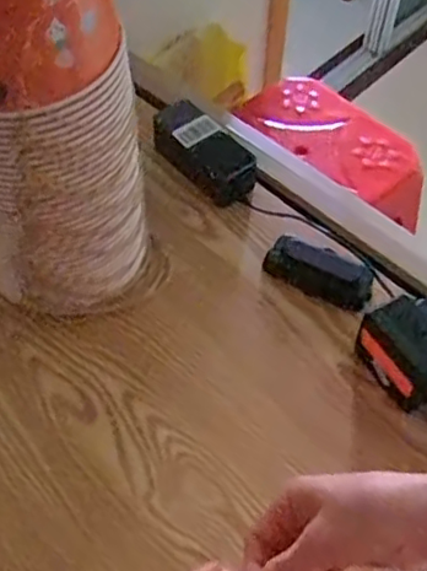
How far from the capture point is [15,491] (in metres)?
0.603

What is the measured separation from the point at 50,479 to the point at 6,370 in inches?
4.45

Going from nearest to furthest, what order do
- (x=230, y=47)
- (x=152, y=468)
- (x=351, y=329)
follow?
1. (x=152, y=468)
2. (x=351, y=329)
3. (x=230, y=47)

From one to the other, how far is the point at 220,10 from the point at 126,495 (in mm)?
1334

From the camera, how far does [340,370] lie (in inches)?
26.63

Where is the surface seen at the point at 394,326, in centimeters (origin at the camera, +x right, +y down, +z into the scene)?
(15.9, 3.5, 63.4)

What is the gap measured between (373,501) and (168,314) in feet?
1.105

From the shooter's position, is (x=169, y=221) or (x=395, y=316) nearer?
(x=395, y=316)

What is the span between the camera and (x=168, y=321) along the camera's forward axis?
717 mm

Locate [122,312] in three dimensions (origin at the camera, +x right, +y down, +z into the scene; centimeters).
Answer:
(-9.2, 2.6, 71.5)

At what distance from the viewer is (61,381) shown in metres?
0.658

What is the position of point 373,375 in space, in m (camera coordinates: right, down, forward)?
(0.146, 0.080, 0.662)

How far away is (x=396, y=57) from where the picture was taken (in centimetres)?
240.2

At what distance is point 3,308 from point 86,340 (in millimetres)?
88

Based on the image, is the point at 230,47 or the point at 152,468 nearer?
the point at 152,468

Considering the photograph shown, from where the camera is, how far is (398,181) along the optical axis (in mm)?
1071

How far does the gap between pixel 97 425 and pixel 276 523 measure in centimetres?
24.0

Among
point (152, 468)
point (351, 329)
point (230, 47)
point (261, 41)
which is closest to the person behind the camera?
point (152, 468)

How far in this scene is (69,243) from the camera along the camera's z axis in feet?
2.011

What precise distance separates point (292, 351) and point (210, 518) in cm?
17.5

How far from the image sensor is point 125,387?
0.665 m

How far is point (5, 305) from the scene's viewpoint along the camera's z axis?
2.277ft

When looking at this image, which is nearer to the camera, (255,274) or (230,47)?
(255,274)
